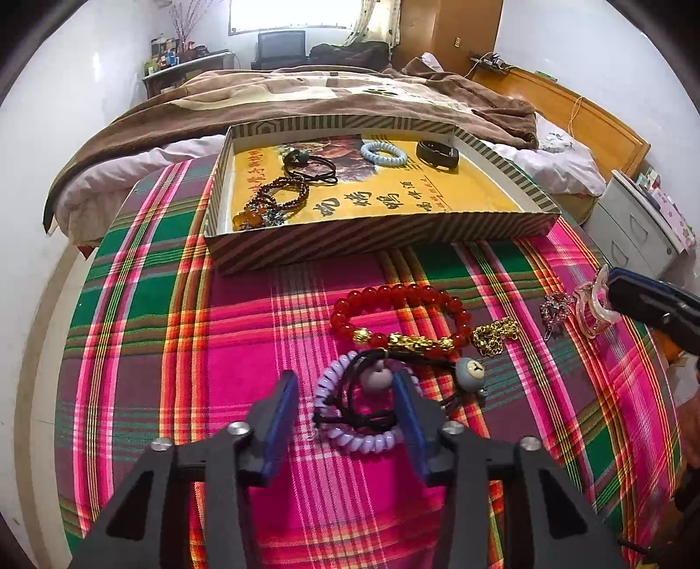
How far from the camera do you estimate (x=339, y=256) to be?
18.0cm

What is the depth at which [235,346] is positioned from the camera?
0.138 meters

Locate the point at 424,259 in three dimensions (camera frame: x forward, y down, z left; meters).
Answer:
(0.188, -0.034, -0.056)

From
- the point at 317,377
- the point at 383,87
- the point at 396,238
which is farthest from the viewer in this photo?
the point at 383,87

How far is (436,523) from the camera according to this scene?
9.2cm

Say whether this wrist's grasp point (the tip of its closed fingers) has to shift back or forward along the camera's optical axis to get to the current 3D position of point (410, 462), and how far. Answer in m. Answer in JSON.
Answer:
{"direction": "back", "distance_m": 0.020}

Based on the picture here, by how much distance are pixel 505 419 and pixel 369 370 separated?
3.37 inches

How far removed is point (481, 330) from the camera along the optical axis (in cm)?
15.5

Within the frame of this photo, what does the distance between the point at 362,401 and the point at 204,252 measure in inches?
5.94

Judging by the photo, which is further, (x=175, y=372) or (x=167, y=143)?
(x=167, y=143)

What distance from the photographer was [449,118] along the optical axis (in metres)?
0.679

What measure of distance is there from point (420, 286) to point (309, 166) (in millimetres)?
174

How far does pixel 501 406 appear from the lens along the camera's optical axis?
128 millimetres

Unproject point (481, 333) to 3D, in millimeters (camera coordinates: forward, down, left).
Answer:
(154, 17, -85)

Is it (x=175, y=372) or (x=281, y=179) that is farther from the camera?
(x=281, y=179)

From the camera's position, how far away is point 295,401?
0.107 metres

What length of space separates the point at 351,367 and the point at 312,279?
0.219 feet

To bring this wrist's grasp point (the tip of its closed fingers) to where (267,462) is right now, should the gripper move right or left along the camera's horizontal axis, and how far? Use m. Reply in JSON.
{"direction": "left", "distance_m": 0.023}

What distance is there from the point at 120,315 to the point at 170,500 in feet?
0.504

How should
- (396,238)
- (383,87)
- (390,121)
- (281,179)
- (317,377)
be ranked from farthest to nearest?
(383,87) → (390,121) → (281,179) → (396,238) → (317,377)

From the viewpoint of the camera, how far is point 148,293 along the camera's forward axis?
152 mm

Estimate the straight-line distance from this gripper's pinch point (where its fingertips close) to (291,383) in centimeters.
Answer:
3.4

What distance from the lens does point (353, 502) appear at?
9.8 cm

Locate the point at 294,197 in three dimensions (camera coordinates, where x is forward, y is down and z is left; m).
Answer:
(0.214, -0.093, 0.045)

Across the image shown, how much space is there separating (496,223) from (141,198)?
361mm

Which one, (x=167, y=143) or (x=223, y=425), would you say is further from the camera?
(x=167, y=143)

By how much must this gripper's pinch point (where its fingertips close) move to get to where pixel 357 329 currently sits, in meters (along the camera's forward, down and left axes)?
(0.018, -0.022, -0.006)
